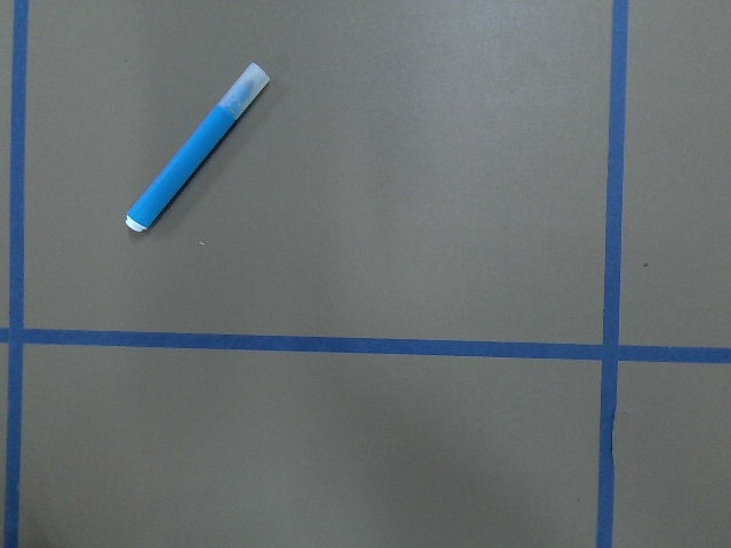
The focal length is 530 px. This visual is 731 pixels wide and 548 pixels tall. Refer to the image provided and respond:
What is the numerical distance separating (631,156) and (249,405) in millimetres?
297

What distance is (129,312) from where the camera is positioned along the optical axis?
0.353 metres

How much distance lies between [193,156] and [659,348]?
324mm

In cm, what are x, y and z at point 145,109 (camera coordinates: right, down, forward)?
(-14.7, -10.9, 35.2)

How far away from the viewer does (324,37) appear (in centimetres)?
34.7

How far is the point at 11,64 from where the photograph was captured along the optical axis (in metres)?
0.356

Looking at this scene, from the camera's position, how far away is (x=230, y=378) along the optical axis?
0.350 metres

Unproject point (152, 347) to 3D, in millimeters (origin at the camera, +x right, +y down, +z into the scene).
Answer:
(-143, 51, 352)

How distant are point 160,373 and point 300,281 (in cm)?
11.3

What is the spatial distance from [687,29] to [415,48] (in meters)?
0.174

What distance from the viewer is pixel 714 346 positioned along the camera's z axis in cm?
33.7

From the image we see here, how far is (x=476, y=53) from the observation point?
0.343m

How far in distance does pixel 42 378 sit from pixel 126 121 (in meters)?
0.182

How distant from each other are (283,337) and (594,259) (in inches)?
8.20

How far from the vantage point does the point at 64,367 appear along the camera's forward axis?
13.97 inches

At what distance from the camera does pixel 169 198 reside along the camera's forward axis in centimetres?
34.4

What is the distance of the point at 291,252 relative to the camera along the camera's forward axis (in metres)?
0.348

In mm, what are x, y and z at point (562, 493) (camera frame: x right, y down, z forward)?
(128, 144, 341)
